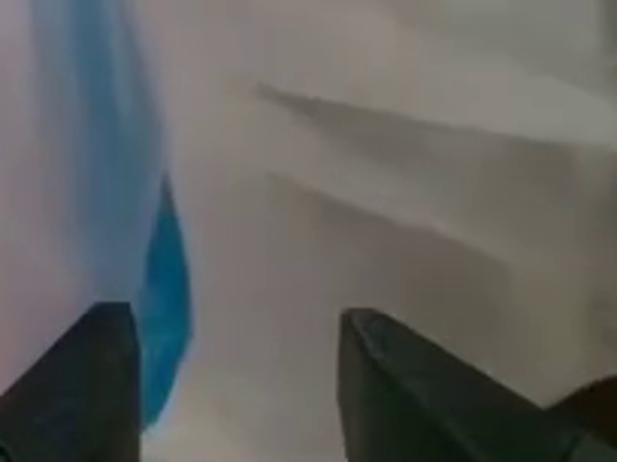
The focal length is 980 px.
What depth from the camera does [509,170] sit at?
18.8cm

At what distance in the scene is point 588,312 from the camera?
0.19 metres

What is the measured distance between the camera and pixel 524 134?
18.7 cm

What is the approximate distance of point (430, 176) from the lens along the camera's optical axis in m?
0.19

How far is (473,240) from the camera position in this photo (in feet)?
0.62

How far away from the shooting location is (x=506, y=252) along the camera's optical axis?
0.626ft

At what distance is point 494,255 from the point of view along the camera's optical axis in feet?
0.63

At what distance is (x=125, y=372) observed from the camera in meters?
0.09

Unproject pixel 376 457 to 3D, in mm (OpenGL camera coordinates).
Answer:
(6, -21, -94)

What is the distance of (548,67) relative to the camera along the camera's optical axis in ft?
0.61
